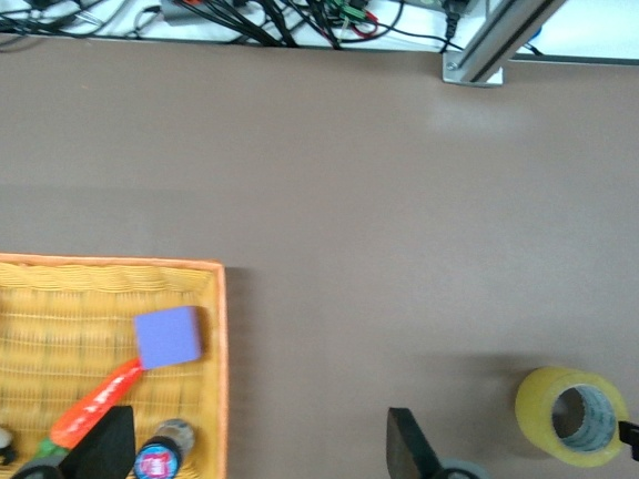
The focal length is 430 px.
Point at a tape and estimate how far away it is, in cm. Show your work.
Position in the image: (592, 444)
Edge pixels: (561, 459), (580, 371)
Span in the image = sqrt((580 - 561)^2 + (459 - 371)^2) = 90 px
Actual span ≈ 10.4 cm
Distance = focal length * actual span / span in the image = 430 * 10.4 / 90 = 49.7 cm
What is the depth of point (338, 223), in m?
0.558
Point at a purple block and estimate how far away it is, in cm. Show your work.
Position in the image: (166, 333)
Edge pixels: (138, 343), (198, 331)
Span in the image = sqrt((198 - 138)^2 + (343 - 331)^2) = 61 px
Actual span ≈ 6.6 cm
Distance = focal length * actual span / span in the image = 430 * 6.6 / 61 = 46.5 cm
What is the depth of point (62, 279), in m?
0.515
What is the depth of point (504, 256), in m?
0.562
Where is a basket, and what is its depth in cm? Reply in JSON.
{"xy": [66, 309], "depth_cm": 53.5}
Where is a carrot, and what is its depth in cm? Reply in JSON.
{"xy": [73, 426], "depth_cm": 48.8}
